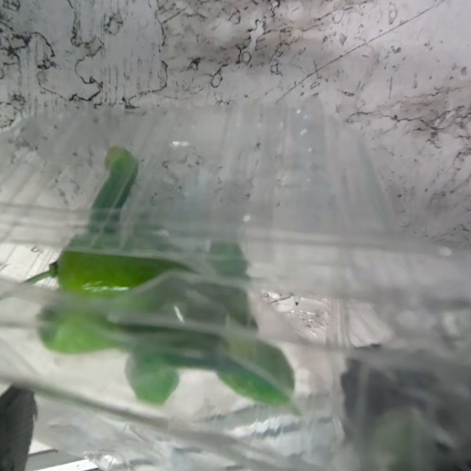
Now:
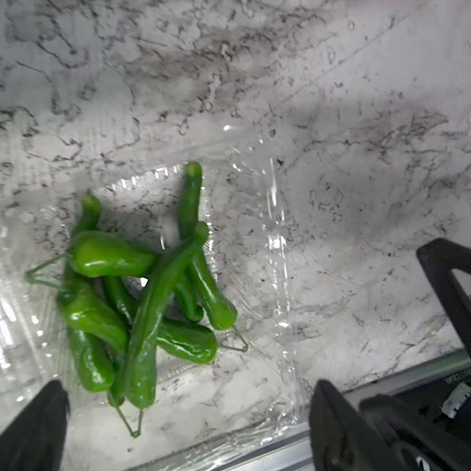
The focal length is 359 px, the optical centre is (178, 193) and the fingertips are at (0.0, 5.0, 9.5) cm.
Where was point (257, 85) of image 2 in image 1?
[303, 39]
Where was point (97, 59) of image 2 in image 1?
out of view
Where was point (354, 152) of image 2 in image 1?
[401, 130]
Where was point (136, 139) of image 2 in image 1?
[162, 86]
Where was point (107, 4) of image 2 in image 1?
out of view
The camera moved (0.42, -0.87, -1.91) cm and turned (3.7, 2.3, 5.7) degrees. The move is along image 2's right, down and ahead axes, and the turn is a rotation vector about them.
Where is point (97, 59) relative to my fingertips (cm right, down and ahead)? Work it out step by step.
Same point in image 1: out of view, so can't triangulate
Depth ≈ 18.3 cm
Right of the camera ≈ -4.1 cm
Down from the camera ≈ -6.5 cm
Offset = (right, down, depth) - fingertips = (-4.1, -6.5, 18.3) - (0.0, 5.0, 9.5) = (-4.1, -11.5, 8.8) cm
Would closing now pinch that exact spot? no
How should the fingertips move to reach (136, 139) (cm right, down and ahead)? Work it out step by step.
Same point in image 1: (162, 86)
Lens distortion: small, but non-square pixels can throw off triangulation
Depth ≈ 19.9 cm
Right of the camera ≈ -2.4 cm
Down from the camera ≈ -2.8 cm
Offset = (right, down, depth) - fingertips = (-2.4, -2.8, 19.9) - (0.0, 5.0, 9.5) = (-2.4, -7.8, 10.4) cm
Would closing now pinch that exact spot? no
